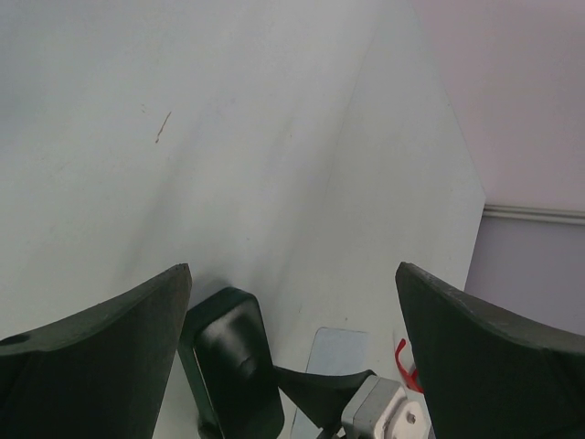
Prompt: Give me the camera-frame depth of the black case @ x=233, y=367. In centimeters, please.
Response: 29.1 cm

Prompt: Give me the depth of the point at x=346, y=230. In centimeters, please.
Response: 45.0 cm

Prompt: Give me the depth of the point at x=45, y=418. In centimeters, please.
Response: 6.6 cm

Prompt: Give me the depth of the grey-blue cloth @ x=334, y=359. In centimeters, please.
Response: 46.4 cm

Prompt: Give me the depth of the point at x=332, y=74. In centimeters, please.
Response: 39.0 cm

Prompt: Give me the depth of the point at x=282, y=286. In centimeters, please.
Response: 36.9 cm

